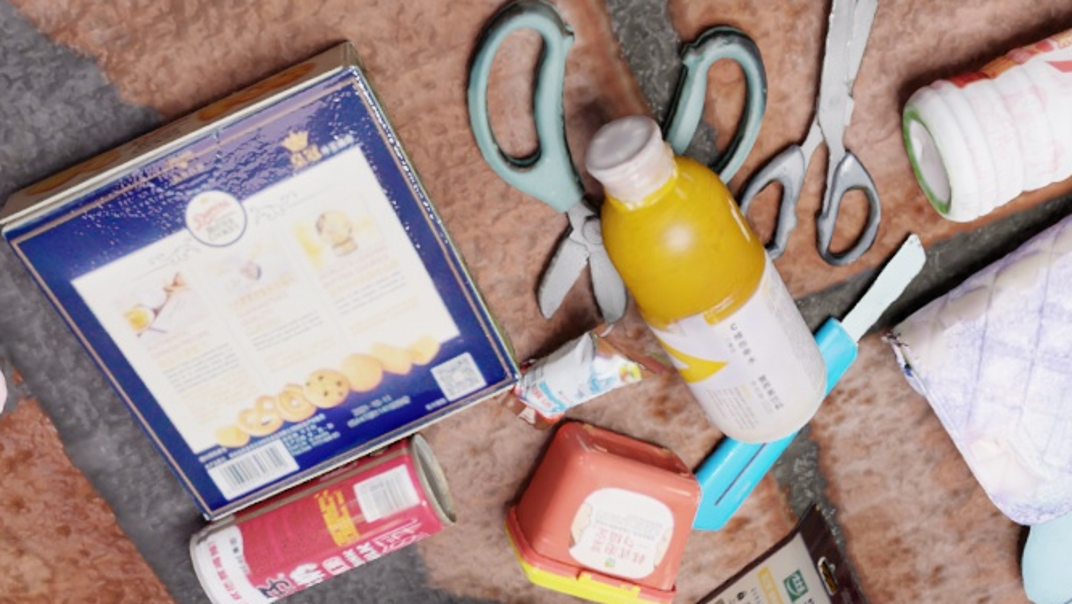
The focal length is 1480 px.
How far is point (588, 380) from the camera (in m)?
0.742
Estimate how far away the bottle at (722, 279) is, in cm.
71.9
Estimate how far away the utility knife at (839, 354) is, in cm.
80.6
